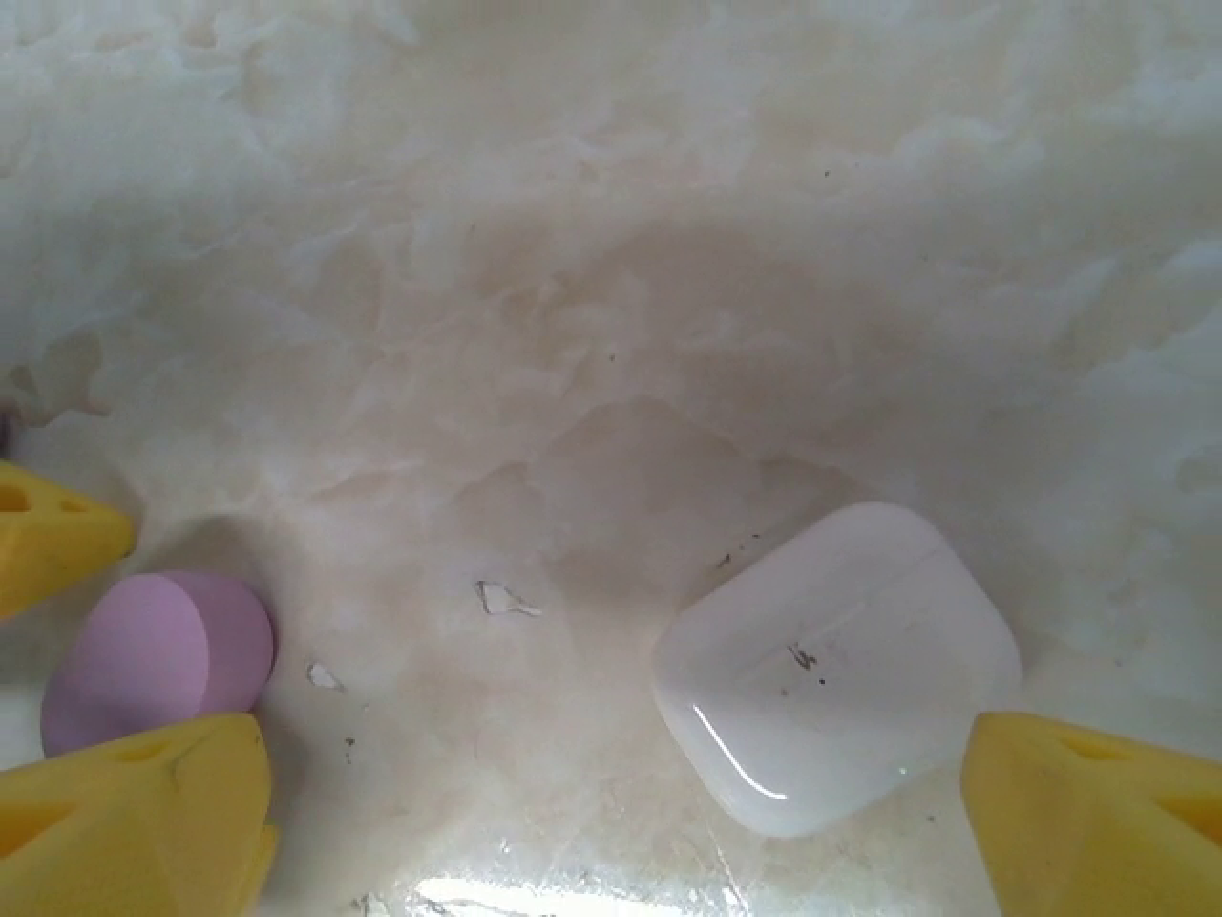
**Across, is the white rounded-square case located at (837, 665) bigger than 80 millimetres? Write 1 for yes and 0 for no.**
0

**Range to the purple case located at (153, 660), in millimetres? Reply in plain English.**
I'd say 168 millimetres.

**What's the range from the camera to the white rounded-square case located at (837, 665), in millimetres? Reply in plain English.**
Maybe 125 millimetres.

